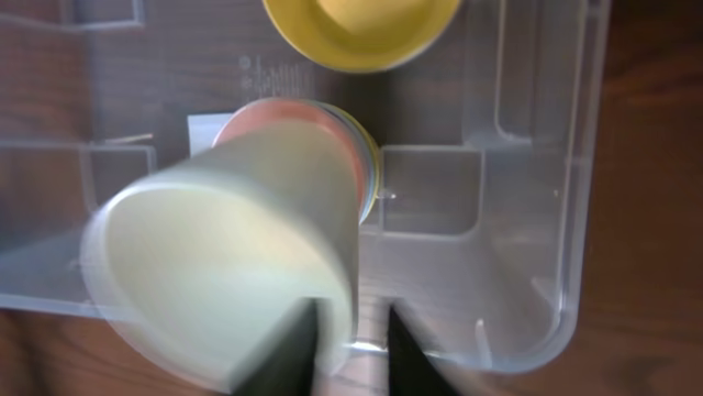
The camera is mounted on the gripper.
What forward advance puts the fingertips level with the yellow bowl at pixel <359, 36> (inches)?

Approx. 7.7 inches

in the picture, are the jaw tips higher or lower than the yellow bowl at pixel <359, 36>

Lower

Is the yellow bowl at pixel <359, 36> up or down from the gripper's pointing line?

Up

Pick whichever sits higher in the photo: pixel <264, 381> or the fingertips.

The fingertips

